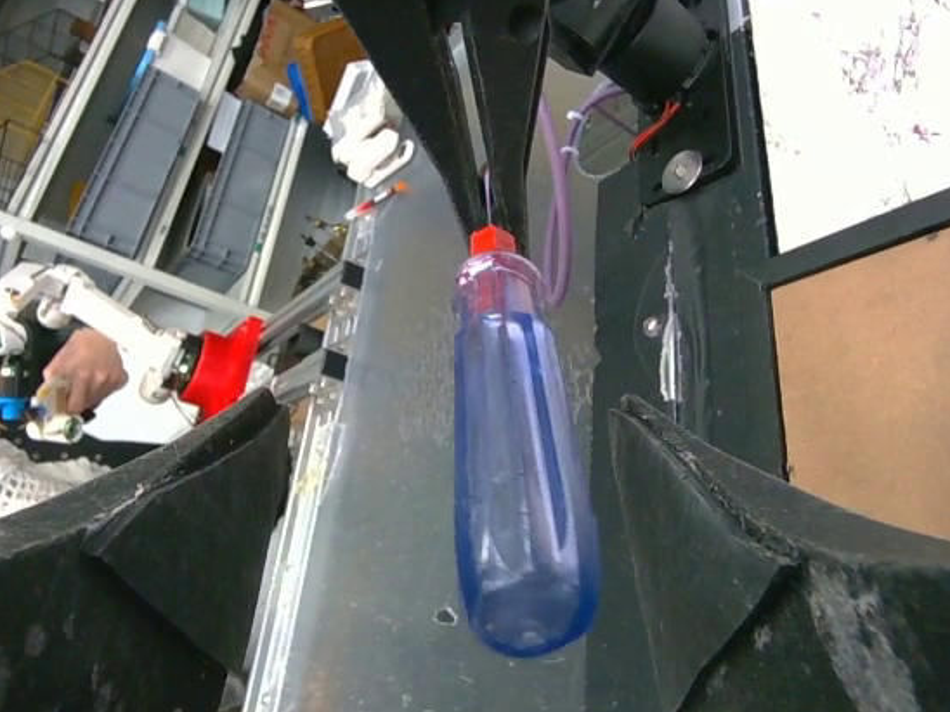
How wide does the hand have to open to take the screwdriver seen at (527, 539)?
~18 millimeters
